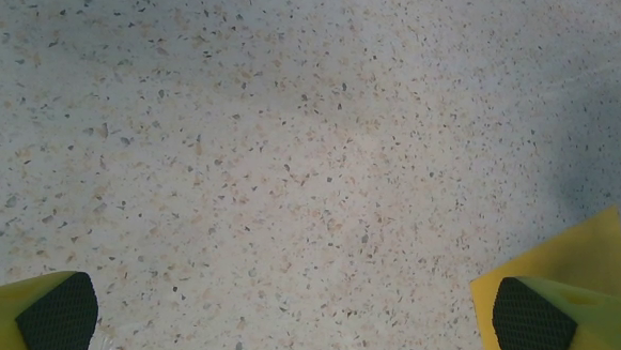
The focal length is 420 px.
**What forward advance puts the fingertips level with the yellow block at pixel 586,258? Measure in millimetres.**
Around 182 mm to go.

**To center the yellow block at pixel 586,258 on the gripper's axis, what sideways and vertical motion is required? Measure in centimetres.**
It's 22.8 cm right and 15.5 cm down in the gripper's frame.

